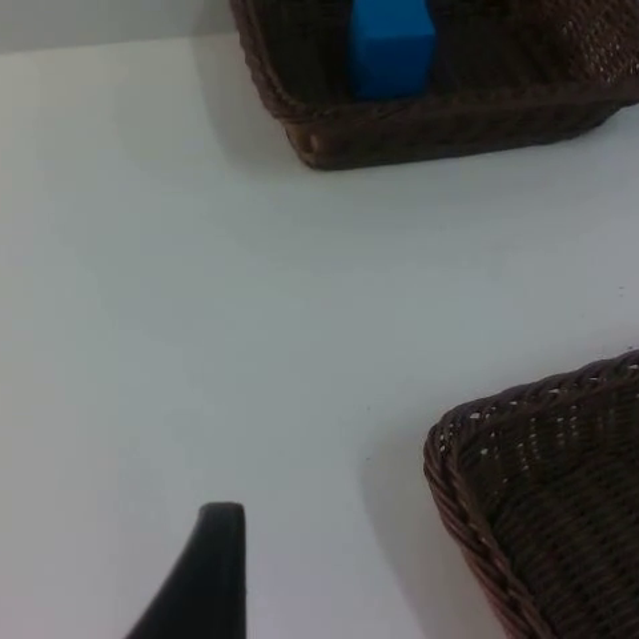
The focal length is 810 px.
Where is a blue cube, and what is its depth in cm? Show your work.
Location: (392, 32)
Opposite edges: (349, 49), (433, 49)
Size in the image = 433 - 349 = 84 px
Real size: about 5.8 cm
Distance from the camera = focal length * real size / size in the image = 810 * 5.8 / 84 = 55.9 cm
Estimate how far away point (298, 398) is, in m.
0.481
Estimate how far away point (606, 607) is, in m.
0.404
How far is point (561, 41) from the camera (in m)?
0.642
